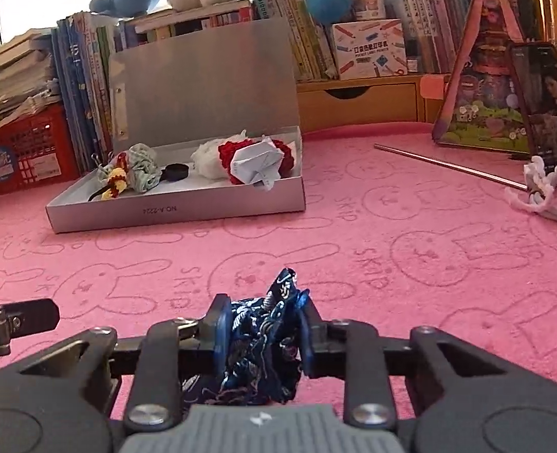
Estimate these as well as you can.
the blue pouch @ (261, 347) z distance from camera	11.5 cm
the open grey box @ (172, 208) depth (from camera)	37.5 cm
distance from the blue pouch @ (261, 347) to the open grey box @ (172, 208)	28.4 cm
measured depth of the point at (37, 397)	5.4 cm
